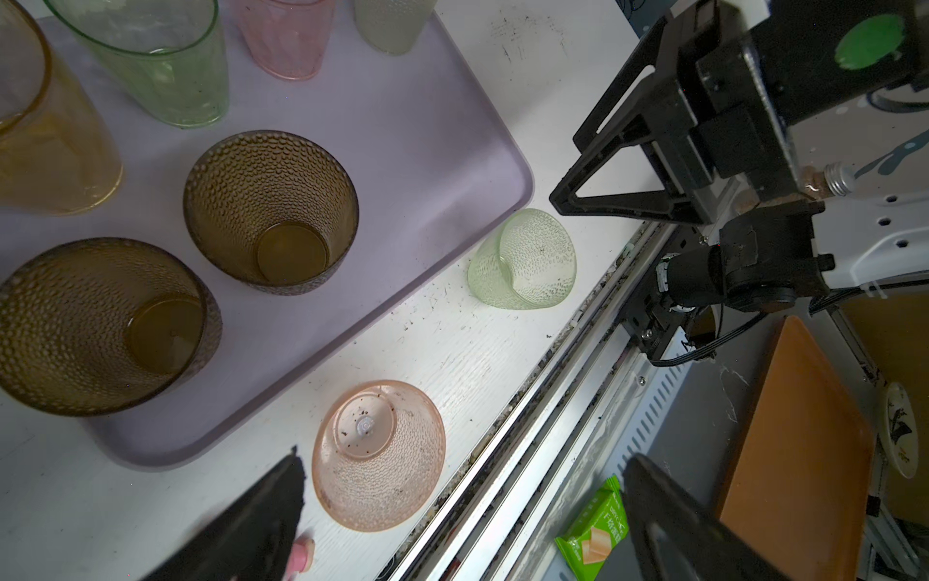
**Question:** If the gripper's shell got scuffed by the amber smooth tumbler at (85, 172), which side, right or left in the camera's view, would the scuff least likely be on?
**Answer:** right

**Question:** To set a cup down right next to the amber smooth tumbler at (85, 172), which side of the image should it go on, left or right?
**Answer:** left

